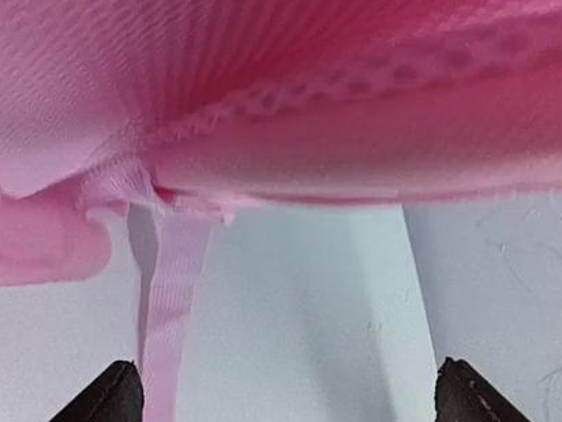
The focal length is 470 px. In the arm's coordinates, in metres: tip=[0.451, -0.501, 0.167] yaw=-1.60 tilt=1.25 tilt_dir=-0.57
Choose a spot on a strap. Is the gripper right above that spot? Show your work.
Strap: pixel (184, 235)
Where the gripper would land: (12, 354)
Error right in the image ≈ 0.095 m
Error up in the image ≈ 0.085 m
Image right, in the arm's axes = (cos(yaw), sin(yaw)) = (cos(-1.60), sin(-1.60)) = (-0.029, -1.000)
Image up, in the arm's axes = (-sin(yaw), cos(yaw)) = (1.000, -0.029)
Move = error right × image right + error up × image up = 0.095 × (-0.029, -1.000) + 0.085 × (1.000, -0.029) = (0.082, -0.097) m
Target = tip + move = (0.451, -0.501) + (0.082, -0.097) = (0.533, -0.598) m
Length of the move = √(0.082² + (-0.097)²) = 0.127 m
Lined up (within 0.02 m)? 0.127 ≥ 0.02, so no
